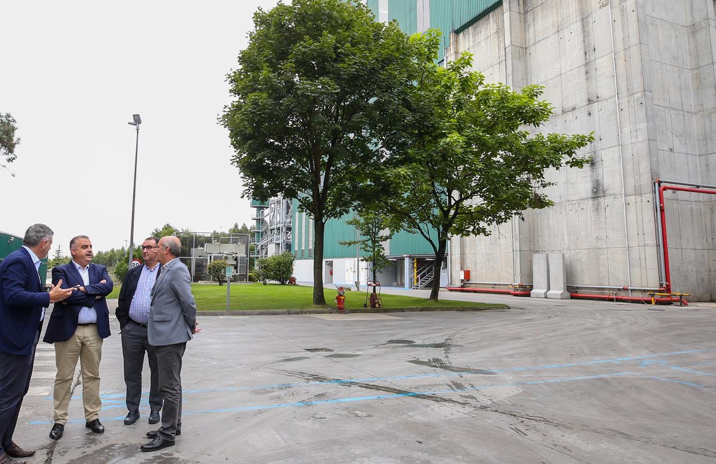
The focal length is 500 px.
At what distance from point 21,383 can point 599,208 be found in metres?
30.4

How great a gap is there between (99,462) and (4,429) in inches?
33.5

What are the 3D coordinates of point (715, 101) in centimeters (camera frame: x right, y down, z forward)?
(1972, -729, 2864)

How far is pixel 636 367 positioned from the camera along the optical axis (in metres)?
9.21

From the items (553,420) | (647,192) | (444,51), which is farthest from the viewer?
(444,51)

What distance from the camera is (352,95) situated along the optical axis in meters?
20.4

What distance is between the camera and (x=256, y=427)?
5.37 m

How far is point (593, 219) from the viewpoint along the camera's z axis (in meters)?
29.9

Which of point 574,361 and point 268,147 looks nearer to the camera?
point 574,361

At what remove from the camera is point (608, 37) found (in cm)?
2904

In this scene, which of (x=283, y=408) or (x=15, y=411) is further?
(x=283, y=408)

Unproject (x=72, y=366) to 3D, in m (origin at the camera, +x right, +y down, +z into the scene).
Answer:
(-2.98, 1.38, 5.18)

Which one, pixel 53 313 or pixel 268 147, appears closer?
pixel 53 313

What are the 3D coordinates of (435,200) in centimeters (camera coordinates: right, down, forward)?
(367, -159, 2456)

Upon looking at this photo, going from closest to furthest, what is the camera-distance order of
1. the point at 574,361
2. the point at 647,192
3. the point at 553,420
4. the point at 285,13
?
the point at 553,420 → the point at 574,361 → the point at 285,13 → the point at 647,192

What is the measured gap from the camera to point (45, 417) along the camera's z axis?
5.74 metres

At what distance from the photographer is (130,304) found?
19.2ft

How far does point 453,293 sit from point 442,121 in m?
19.2

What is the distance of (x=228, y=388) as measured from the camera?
730 centimetres

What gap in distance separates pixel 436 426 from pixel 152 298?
3.26 metres

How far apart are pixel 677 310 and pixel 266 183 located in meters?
18.5

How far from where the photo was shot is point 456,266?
41.8 m

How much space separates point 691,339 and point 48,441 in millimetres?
13814
